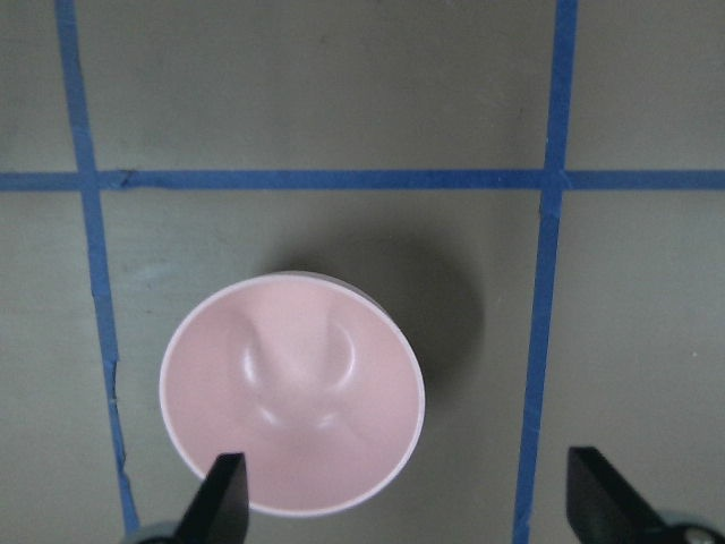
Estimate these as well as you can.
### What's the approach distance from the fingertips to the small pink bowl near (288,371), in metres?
0.128 m

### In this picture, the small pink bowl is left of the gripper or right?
left

